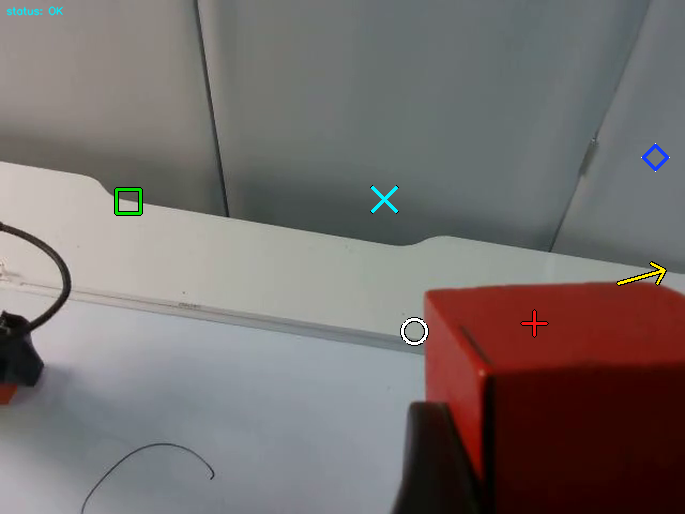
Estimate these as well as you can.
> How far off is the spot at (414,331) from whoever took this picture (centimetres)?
Roughly 64.8 centimetres.
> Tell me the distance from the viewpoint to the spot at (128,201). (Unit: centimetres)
Roughly 76.3 centimetres.
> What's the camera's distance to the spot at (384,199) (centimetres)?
Roughly 76.0 centimetres.
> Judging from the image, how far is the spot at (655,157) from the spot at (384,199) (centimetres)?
Roughly 28.3 centimetres.
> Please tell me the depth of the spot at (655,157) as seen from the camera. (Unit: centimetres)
Roughly 65.5 centimetres.
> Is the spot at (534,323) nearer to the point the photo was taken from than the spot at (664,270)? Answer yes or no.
Yes.
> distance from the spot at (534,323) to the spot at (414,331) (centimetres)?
Roughly 53.3 centimetres.
